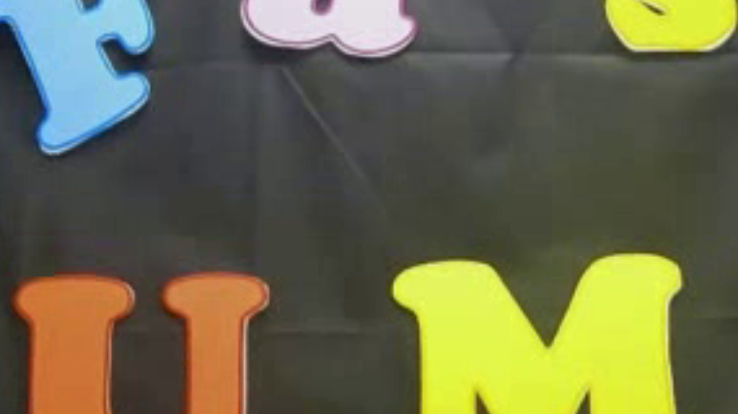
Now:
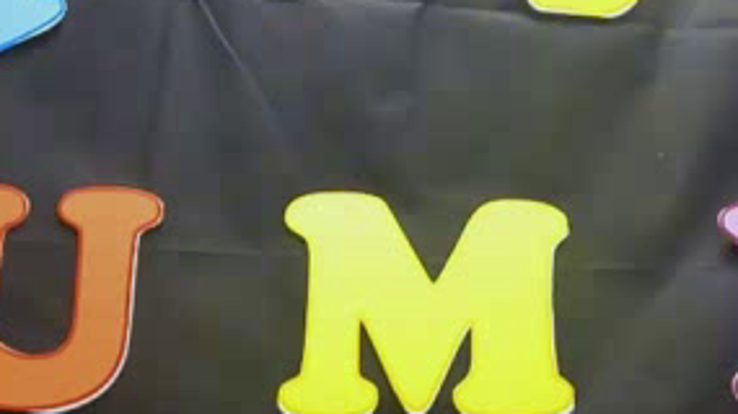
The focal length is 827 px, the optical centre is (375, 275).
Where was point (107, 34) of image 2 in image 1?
[194, 113]
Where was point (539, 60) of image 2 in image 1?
[638, 103]
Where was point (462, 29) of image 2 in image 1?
[556, 77]
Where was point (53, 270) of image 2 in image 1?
[164, 359]
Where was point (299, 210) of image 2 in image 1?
[406, 283]
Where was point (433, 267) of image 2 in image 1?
[546, 331]
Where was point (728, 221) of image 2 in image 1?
out of view
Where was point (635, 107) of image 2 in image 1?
out of view
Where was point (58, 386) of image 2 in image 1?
out of view
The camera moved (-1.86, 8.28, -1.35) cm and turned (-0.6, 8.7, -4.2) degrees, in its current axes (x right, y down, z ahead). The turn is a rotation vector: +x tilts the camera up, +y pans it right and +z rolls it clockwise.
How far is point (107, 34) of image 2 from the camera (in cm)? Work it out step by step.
Same point in image 1: (194, 113)
Lens distortion: too large to triangulate
Depth by eye ≈ 97.7 cm
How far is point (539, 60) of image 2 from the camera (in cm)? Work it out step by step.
Same point in image 1: (638, 103)
Lens distortion: too large to triangulate
Depth by eye ≈ 101.1 cm
